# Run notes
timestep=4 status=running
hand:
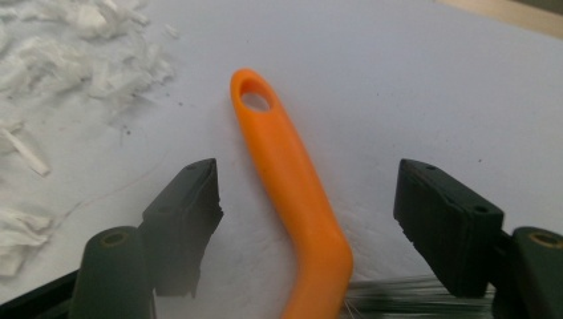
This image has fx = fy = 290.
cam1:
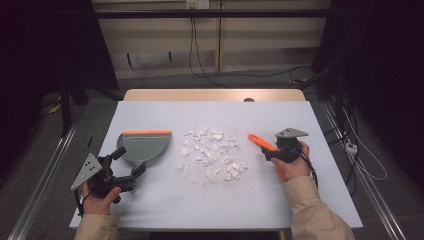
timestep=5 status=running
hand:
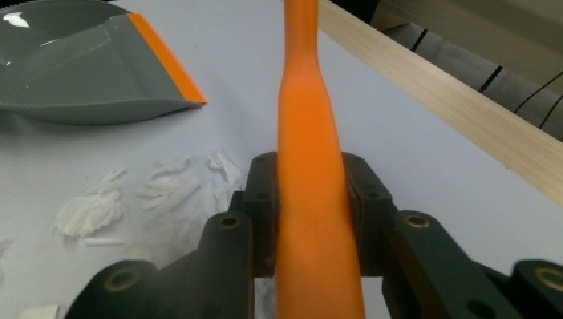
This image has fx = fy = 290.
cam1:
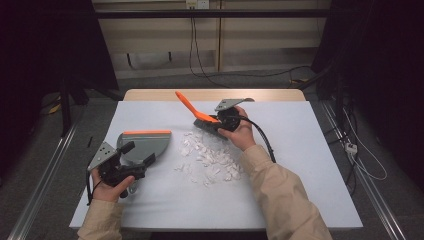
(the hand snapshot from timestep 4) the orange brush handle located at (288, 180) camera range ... 104 mm
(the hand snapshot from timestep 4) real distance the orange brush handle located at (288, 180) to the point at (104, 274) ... 64 mm
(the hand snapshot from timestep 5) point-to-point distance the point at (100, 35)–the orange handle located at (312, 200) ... 306 mm
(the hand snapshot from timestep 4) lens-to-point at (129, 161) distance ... 135 mm
